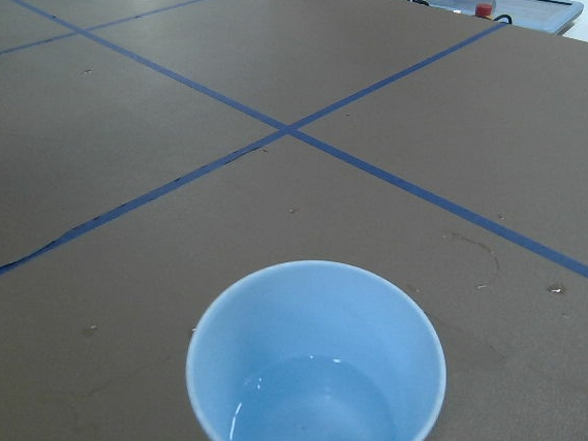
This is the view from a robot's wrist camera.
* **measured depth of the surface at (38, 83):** 51cm.
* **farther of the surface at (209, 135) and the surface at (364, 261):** The surface at (209, 135).
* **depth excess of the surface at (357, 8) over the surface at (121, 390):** 47cm.
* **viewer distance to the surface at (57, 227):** 32cm.
